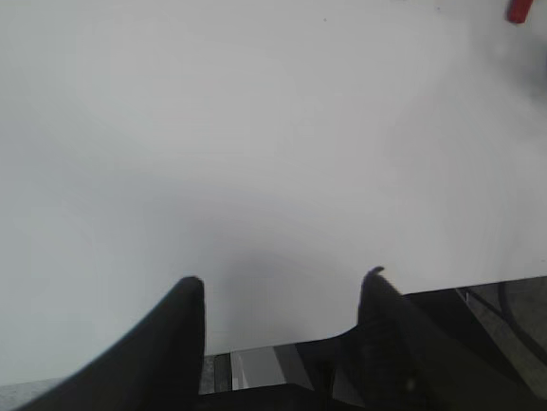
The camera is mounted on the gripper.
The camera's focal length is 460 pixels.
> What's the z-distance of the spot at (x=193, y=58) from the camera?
About 30.1 cm from the camera.
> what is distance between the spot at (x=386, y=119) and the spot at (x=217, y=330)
Roughly 18.8 cm in a straight line.
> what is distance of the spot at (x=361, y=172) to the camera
The camera is 32.9 cm from the spot at (x=361, y=172).
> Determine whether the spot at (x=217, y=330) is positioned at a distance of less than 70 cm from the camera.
Yep.
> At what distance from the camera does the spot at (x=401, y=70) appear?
32.5 cm from the camera.
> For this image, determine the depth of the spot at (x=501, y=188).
About 34.8 cm from the camera.
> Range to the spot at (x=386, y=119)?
32.7 cm, roughly.
